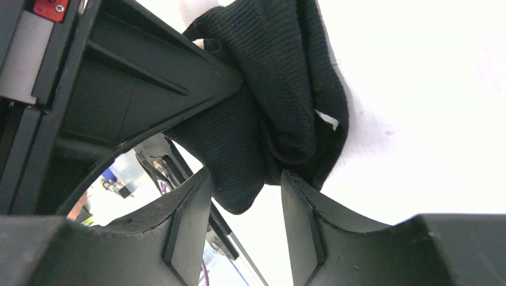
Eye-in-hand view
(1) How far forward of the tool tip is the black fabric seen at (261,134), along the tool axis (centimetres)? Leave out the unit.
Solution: 2.0
